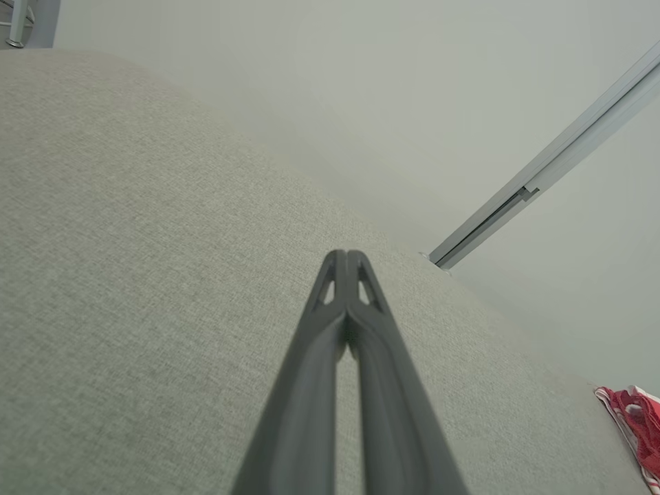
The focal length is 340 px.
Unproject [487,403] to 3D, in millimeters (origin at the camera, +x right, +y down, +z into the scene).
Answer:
(141, 140, 294)

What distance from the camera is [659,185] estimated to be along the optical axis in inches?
23.16

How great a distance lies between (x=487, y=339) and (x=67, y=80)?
49.7 centimetres

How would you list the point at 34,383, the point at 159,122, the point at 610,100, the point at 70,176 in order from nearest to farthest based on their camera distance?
the point at 34,383 < the point at 70,176 < the point at 159,122 < the point at 610,100

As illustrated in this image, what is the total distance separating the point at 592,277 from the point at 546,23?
0.54m

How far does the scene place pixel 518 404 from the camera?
32.0 centimetres

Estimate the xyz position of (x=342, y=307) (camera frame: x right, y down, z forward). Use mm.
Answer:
(3, 14, 81)

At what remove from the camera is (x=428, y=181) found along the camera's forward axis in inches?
27.52

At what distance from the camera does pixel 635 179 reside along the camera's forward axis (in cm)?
59.5

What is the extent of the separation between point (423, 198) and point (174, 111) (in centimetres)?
51.4

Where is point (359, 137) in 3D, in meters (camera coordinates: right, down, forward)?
(0.061, -0.229, 0.686)

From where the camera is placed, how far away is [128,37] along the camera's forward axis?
0.70 metres

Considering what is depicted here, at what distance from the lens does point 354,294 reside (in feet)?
0.28

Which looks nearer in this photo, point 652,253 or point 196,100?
point 196,100

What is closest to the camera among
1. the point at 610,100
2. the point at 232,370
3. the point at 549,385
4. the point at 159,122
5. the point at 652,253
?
the point at 232,370

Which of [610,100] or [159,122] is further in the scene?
[610,100]

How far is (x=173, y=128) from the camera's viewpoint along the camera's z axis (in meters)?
0.34

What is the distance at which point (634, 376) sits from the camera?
0.82 metres

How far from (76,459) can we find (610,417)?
60.0cm

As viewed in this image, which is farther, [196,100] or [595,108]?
[595,108]

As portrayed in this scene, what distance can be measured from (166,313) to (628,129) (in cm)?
77.6

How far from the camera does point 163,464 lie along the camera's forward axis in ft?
0.50

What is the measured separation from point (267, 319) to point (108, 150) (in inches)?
7.05
